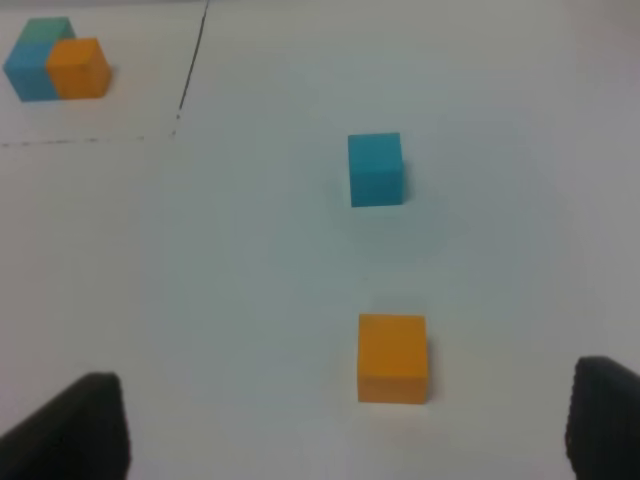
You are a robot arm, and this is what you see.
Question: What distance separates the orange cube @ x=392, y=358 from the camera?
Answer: ~0.347 meters

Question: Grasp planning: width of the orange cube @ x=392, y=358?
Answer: ~0.040 meters

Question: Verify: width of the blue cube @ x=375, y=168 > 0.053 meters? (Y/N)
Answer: N

